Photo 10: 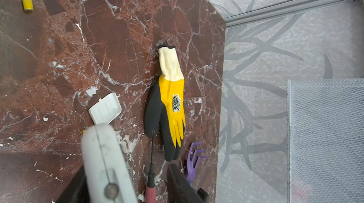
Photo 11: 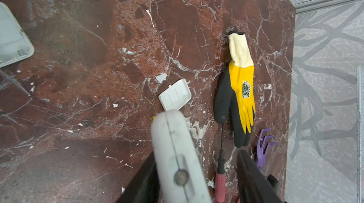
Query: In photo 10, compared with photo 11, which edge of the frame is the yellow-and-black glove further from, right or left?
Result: Right
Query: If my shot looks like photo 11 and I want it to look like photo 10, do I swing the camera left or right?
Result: Right
